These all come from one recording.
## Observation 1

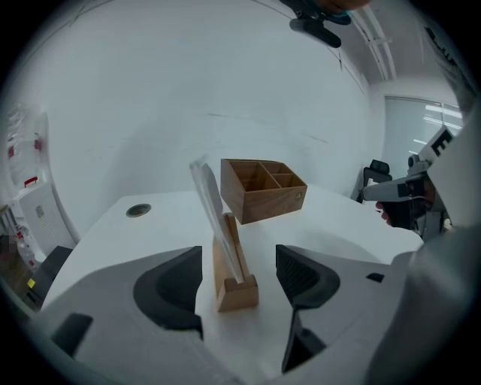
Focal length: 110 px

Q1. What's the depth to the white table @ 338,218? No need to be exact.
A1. 26 centimeters.

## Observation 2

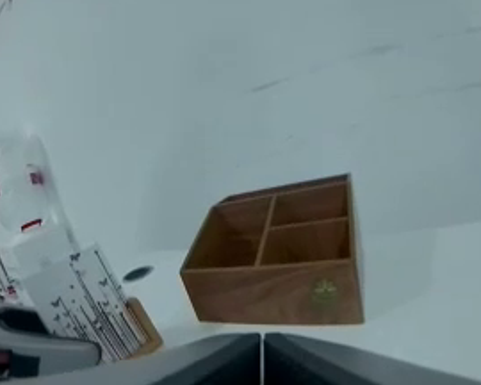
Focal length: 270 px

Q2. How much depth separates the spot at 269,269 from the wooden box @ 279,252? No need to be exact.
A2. Roughly 4 centimeters.

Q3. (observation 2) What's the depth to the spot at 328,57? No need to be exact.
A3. Around 50 centimeters.

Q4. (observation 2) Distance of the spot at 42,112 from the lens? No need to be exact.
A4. It's about 102 centimeters away.

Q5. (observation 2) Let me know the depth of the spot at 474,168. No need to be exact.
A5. That's 43 centimeters.

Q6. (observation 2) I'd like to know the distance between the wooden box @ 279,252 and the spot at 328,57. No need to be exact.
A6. 43 centimeters or so.

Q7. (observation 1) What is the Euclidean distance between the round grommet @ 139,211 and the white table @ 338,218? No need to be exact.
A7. About 53 centimeters.

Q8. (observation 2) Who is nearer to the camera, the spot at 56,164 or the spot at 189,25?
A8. The spot at 189,25, by the look of it.

